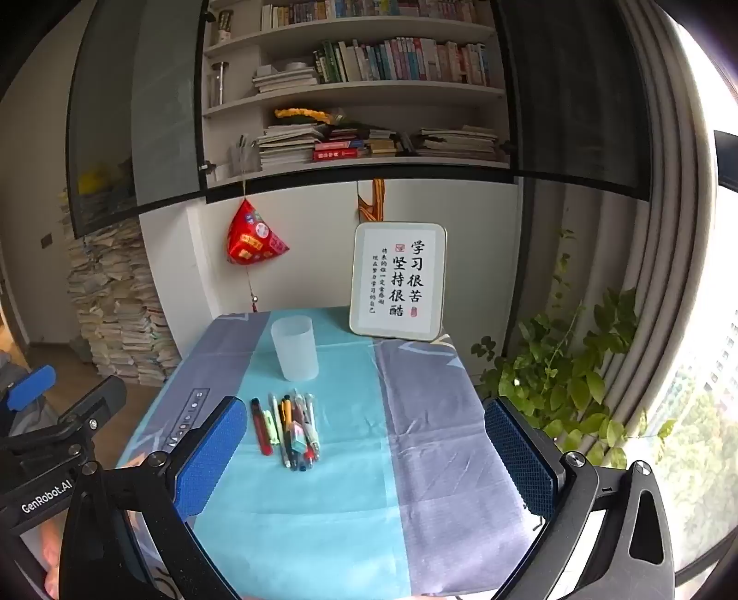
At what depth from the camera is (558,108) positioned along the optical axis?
487mm

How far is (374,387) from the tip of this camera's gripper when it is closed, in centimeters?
34.4

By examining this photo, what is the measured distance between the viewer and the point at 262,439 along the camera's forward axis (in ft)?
1.18

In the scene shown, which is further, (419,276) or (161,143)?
(161,143)

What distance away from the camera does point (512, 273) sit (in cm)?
91.6

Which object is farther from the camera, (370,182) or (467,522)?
(370,182)

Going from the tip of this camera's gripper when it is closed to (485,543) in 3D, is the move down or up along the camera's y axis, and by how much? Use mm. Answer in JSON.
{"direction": "down", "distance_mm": 207}

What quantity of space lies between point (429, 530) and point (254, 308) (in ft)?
2.54

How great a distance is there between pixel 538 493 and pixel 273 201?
0.90m

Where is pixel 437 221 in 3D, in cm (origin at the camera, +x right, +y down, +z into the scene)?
(21.9, -29.1, 83.3)

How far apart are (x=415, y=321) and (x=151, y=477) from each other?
0.54 metres

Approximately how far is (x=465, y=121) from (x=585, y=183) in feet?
2.14

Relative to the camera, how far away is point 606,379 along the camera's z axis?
491 mm

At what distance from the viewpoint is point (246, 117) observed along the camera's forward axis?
73.0cm

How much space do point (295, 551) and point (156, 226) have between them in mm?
996

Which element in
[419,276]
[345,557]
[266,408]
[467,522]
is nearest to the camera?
[345,557]

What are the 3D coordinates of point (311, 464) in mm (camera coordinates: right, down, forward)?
(-72, 192, 327)

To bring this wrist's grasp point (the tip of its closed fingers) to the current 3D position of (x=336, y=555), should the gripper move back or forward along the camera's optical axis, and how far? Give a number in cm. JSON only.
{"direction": "forward", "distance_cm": 8.8}

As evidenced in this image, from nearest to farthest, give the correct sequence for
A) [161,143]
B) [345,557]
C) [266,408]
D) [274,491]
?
1. [345,557]
2. [274,491]
3. [266,408]
4. [161,143]

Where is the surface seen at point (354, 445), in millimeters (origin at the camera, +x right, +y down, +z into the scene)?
(-16, 176, 358)

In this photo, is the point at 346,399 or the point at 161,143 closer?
the point at 346,399

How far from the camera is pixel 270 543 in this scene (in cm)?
22.5

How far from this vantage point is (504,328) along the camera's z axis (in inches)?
40.36

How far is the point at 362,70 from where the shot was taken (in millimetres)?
714

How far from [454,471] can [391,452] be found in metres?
0.09

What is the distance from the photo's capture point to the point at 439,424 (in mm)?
379

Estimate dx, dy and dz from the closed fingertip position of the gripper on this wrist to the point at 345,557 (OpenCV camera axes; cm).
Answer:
(-2.4, 21.4, 8.6)
